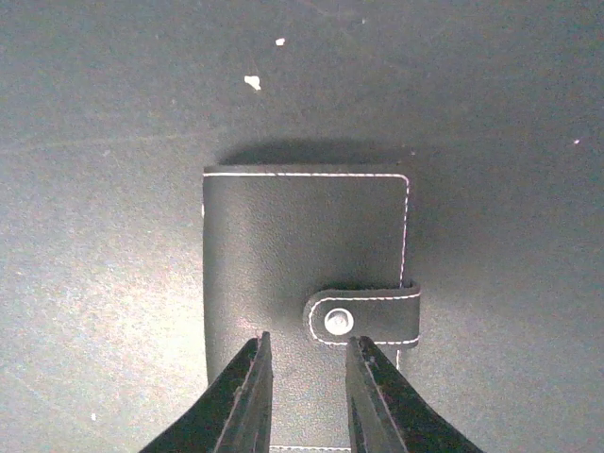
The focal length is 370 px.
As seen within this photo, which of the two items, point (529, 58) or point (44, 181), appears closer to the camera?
point (529, 58)

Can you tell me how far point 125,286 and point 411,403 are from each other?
0.135 metres

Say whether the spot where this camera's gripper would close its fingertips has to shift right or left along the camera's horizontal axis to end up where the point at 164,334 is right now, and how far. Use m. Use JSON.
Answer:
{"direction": "left", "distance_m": 0.060}

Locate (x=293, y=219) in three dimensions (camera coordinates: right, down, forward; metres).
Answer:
(-0.002, -0.003, 0.128)

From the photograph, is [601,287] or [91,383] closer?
[601,287]

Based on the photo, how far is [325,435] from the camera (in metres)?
0.133

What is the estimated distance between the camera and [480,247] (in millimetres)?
144

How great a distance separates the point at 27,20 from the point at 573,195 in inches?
8.88

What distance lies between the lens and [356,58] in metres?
0.139

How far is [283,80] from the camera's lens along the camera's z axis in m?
0.142

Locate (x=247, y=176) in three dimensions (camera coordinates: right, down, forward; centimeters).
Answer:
(-1.7, -1.7, 12.7)

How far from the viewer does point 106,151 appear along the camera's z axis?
151 mm

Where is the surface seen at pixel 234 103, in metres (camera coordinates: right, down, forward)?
(-0.025, -0.049, 0.145)

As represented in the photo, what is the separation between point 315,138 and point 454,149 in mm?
53

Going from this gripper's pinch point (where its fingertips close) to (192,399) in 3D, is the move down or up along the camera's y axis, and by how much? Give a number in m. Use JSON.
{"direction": "down", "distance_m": 0.042}

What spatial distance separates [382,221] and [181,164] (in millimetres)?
83

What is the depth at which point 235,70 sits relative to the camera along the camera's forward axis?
14.3 cm

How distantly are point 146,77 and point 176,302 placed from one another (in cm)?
9.3

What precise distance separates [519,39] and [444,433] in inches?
5.56

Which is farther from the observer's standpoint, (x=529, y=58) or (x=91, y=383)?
(x=91, y=383)

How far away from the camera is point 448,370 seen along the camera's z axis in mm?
150

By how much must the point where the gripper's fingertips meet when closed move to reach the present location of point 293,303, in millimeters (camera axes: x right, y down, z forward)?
(-4, -7, 35)

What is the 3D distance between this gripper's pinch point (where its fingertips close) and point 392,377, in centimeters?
3.1

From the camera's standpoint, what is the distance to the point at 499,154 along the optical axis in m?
0.139

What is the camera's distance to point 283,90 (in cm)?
14.3
